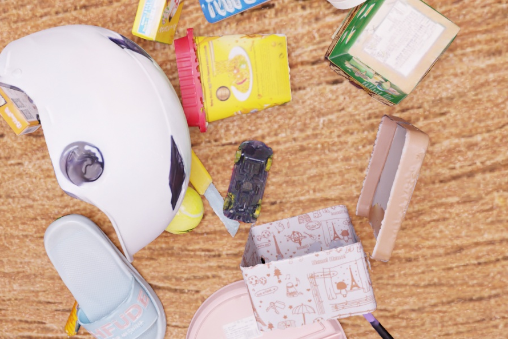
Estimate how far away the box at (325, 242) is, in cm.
59.4
